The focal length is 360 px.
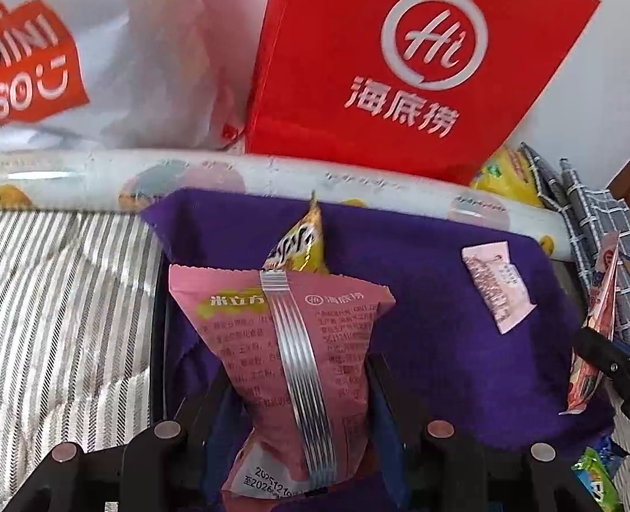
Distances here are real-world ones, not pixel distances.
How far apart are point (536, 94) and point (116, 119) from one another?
329 mm

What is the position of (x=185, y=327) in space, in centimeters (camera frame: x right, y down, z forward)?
(-6.5, 3.6, 16.8)

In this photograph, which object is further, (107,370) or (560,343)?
(560,343)

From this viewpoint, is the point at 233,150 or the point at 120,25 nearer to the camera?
the point at 120,25

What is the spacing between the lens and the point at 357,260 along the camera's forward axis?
0.823 feet

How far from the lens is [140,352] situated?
0.559ft

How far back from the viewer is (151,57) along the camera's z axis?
0.575 feet

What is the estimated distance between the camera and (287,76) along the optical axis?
0.231m

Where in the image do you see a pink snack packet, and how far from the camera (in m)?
(292, 351), 0.094 m

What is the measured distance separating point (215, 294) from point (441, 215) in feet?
0.712

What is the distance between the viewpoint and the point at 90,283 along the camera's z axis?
18.4 cm

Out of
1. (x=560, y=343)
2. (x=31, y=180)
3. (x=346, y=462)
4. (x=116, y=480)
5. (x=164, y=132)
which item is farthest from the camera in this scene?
(x=560, y=343)

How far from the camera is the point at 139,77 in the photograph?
179 millimetres

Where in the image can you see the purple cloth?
[441,333]

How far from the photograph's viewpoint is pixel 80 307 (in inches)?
6.79

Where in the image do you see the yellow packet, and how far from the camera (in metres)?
(303, 247), 0.175 metres

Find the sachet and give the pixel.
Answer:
[499, 287]

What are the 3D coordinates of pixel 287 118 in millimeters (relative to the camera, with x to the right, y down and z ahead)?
(-20, -106, 260)

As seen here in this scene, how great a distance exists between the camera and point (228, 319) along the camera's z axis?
95 mm

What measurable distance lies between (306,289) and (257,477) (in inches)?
2.39

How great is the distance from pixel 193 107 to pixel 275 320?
0.660 ft
